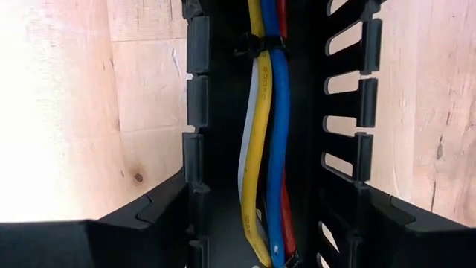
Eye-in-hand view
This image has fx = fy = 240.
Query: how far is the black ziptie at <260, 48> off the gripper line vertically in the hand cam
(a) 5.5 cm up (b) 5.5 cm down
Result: (a) 5.5 cm up
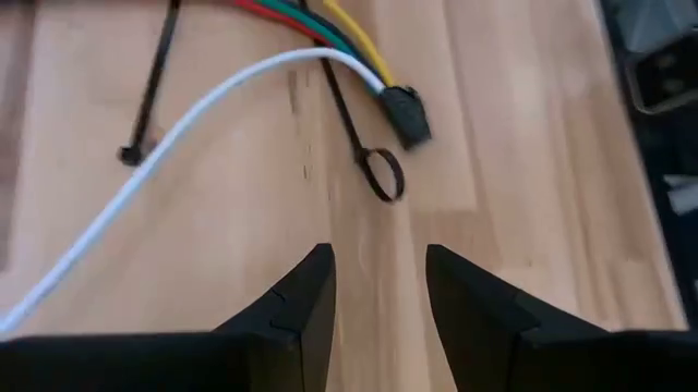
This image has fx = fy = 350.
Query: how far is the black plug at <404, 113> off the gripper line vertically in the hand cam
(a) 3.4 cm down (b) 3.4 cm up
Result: (b) 3.4 cm up
